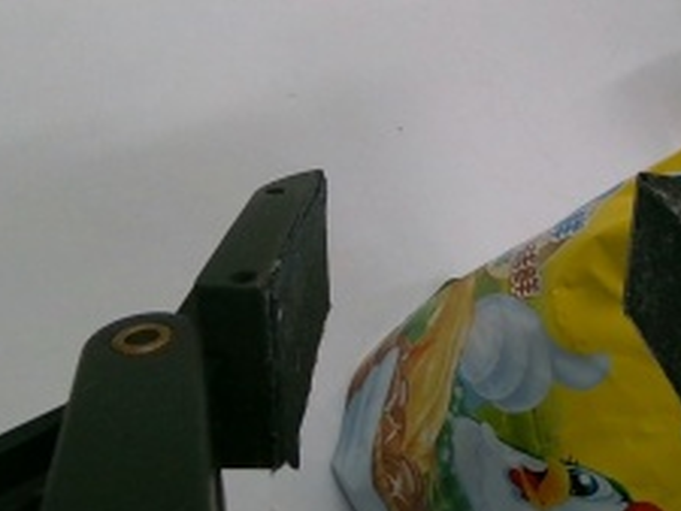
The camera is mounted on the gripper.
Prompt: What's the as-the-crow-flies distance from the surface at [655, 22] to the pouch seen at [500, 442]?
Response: around 0.338 m

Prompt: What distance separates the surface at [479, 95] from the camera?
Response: around 0.292 m

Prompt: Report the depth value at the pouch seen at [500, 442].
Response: around 0.148 m

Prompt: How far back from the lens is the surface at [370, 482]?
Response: around 0.186 m

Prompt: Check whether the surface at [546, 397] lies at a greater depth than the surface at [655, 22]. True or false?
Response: false

